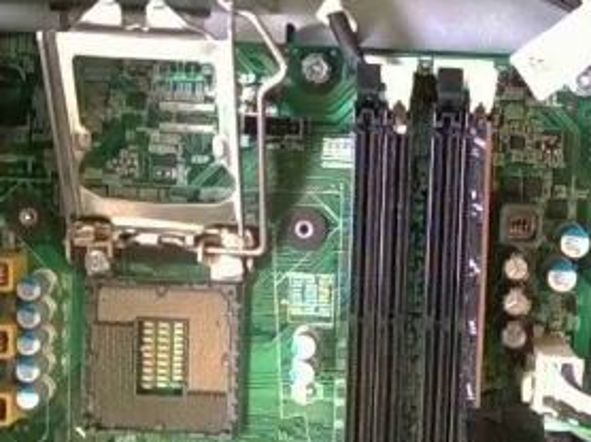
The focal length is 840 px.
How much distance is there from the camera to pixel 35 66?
0.786ft

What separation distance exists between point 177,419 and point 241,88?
93 mm

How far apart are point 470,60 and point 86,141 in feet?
0.336

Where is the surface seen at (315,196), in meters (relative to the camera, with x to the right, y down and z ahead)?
(0.006, -0.007, 0.233)

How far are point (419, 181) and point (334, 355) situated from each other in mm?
54

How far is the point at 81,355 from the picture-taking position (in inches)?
9.73

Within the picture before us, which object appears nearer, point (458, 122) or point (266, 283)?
point (458, 122)

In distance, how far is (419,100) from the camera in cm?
21.6

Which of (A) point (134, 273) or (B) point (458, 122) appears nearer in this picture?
(B) point (458, 122)

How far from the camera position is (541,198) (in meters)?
0.224

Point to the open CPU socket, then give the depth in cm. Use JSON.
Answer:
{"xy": [162, 362], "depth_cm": 24.3}

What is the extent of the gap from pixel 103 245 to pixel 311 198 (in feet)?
0.189

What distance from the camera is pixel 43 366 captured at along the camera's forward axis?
246 millimetres

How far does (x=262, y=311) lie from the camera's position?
23.8 cm

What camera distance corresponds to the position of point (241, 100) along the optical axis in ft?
0.729

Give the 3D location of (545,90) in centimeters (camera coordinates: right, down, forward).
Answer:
(6.0, -3.1, 19.4)

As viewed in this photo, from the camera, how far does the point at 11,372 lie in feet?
0.819
